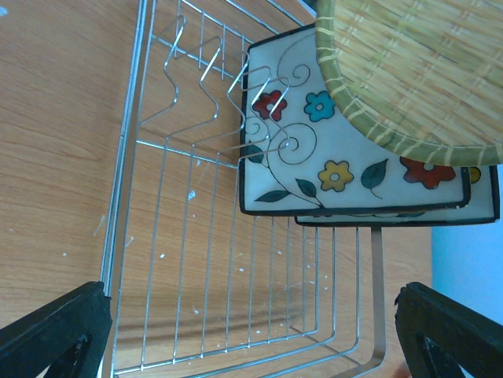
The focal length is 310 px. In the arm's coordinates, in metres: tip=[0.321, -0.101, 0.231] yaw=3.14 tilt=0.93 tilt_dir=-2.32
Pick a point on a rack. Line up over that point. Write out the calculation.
Rack: at (218, 290)
Spot straight below the gripper: (78, 271)
Offset right in the picture ≈ 0.145 m
Offset up in the picture ≈ -0.027 m
Picture right, in the arm's axes = (cos(yaw), sin(yaw)) = (cos(3.14), sin(3.14)) = (-1.000, 0.002)
Picture up, in the arm's axes = (-sin(yaw), cos(yaw)) = (-0.002, -1.000)
Move = offset right · picture right + offset up · picture up = 0.145 · (-1.000, 0.002) + (-0.027) · (-0.002, -1.000) = (-0.145, 0.027) m
New position = tip + move = (0.321, -0.101) + (-0.145, 0.027) = (0.176, -0.074) m
Distance to move = √((-0.145)² + 0.027²) = 0.147 m
Already lined up (within 0.02 m)? 0.147 ≥ 0.02, so no
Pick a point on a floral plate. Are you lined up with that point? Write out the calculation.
Floral plate: at (328, 171)
Spot straight below the gripper: (78, 271)
Offset right in the picture ≈ 0.189 m
Offset up in the picture ≈ 0.094 m
Picture right, in the arm's axes = (cos(yaw), sin(yaw)) = (cos(3.14), sin(3.14)) = (-1.000, 0.002)
Picture up, in the arm's axes = (-sin(yaw), cos(yaw)) = (-0.002, -1.000)
Move = offset right · picture right + offset up · picture up = 0.189 · (-1.000, 0.002) + 0.094 · (-0.002, -1.000) = (-0.189, -0.094) m
New position = tip + move = (0.321, -0.101) + (-0.189, -0.094) = (0.132, -0.195) m
Distance to move = √((-0.189)² + (-0.094)²) = 0.211 m
Lined up (within 0.02 m)? 0.211 ≥ 0.02, so no
